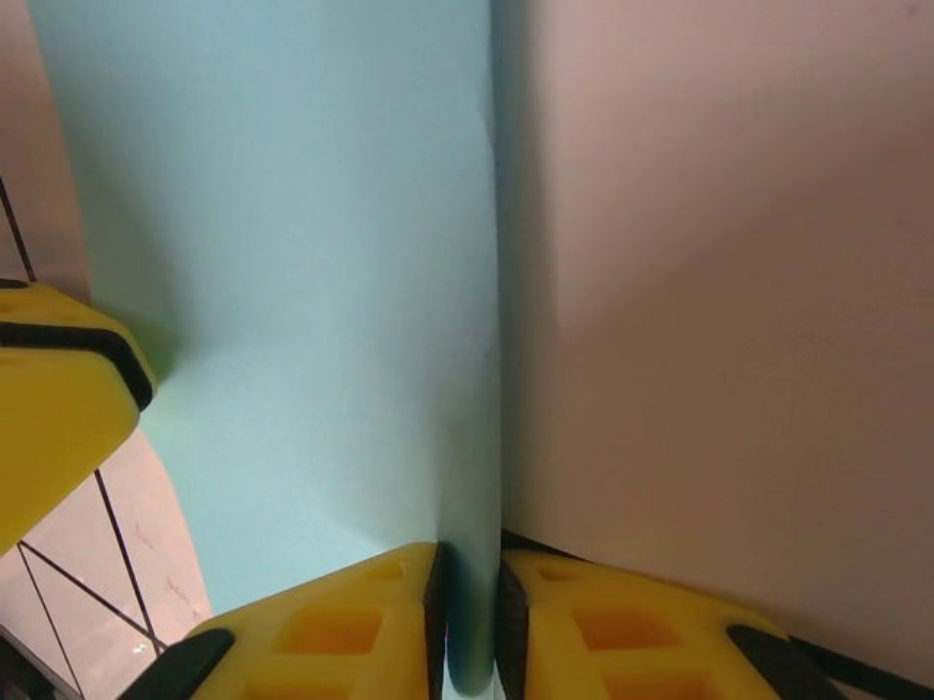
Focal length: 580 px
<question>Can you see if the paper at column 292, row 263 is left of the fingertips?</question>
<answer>Yes.</answer>
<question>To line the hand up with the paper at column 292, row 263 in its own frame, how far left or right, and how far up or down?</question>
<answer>Left: 2.9 cm / up: 4.6 cm.</answer>
